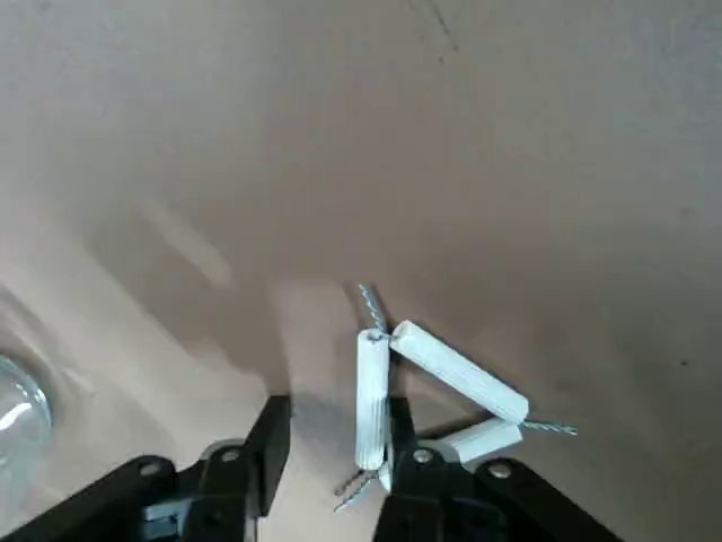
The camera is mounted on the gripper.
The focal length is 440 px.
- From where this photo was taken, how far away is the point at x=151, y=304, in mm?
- 145 millimetres
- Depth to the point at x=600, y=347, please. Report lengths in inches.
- 6.1 inches
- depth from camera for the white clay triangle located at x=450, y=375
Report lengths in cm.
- 14.9 centimetres
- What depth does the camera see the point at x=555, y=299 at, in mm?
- 147 millimetres
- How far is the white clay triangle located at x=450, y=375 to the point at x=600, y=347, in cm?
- 5.6 centimetres
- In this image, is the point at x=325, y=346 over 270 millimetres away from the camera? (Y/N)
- N
